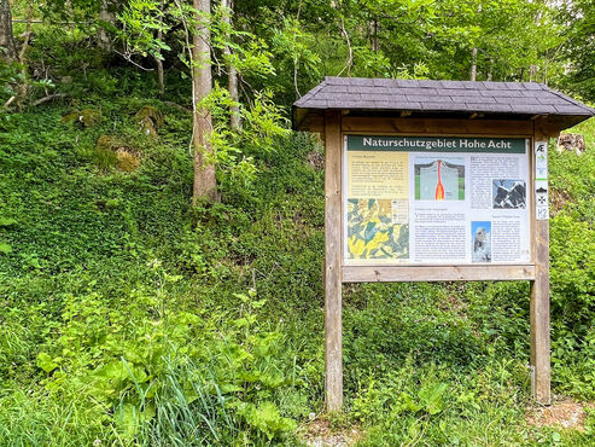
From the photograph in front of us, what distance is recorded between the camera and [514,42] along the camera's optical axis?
372 inches

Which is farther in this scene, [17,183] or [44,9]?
[44,9]

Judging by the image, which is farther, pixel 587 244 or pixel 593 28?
pixel 593 28

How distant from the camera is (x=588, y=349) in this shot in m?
3.85

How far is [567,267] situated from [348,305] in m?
2.75

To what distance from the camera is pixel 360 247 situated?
139 inches

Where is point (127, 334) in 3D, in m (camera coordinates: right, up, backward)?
(-1.72, -1.12, -4.21)

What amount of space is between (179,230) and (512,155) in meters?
4.71

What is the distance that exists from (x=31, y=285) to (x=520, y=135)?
5513 mm

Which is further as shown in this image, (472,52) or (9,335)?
(472,52)

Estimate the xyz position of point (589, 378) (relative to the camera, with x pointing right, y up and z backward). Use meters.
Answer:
(2.62, -1.39, -3.51)

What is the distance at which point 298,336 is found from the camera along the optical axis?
4.57 metres

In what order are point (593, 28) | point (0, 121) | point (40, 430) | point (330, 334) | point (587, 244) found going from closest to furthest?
point (40, 430)
point (330, 334)
point (587, 244)
point (0, 121)
point (593, 28)

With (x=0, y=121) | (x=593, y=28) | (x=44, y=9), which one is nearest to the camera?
(x=0, y=121)

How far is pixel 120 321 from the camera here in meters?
4.40

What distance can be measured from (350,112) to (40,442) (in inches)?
128

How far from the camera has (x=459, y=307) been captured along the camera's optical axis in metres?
5.51

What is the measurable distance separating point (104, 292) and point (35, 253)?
4.03 ft

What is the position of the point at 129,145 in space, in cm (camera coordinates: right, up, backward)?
(-311, 145, -773)

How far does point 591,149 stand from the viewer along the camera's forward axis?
1044 cm

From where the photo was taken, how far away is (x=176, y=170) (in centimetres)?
750

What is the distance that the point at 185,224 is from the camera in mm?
6428

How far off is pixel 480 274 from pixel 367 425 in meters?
1.61
